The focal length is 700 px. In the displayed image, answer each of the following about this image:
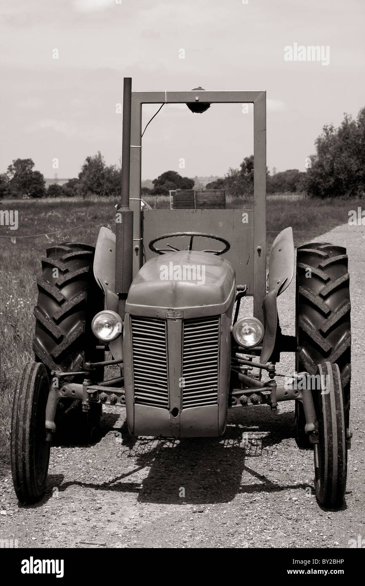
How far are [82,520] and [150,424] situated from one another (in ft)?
2.18

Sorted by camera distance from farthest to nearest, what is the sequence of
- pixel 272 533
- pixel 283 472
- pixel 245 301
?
pixel 245 301, pixel 283 472, pixel 272 533

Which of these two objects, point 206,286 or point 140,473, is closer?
point 206,286

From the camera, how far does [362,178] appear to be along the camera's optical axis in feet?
186

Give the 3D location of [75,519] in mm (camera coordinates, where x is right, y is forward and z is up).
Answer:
(-610, 3975, -1287)

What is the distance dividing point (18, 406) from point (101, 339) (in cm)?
63

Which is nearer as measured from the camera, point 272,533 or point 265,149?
point 272,533

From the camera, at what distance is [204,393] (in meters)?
4.00

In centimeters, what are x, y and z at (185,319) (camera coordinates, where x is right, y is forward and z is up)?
(2, 393, -15)

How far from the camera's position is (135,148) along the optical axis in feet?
17.5

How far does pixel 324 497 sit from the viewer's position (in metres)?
4.04

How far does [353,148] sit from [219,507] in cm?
5723

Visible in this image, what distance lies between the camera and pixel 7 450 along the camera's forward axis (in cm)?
498

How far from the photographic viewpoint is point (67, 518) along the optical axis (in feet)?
13.1

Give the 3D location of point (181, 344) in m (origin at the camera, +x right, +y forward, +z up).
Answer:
(-0.01, 3.93, -0.29)

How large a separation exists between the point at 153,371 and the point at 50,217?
88.5 ft

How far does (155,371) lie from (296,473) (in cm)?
139

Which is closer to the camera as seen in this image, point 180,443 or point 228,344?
point 228,344

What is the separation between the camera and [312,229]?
80.1 feet

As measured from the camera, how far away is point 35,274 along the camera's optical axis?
11.8 m

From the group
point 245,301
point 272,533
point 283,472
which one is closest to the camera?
point 272,533

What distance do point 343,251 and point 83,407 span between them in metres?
2.42

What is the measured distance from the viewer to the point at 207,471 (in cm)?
478
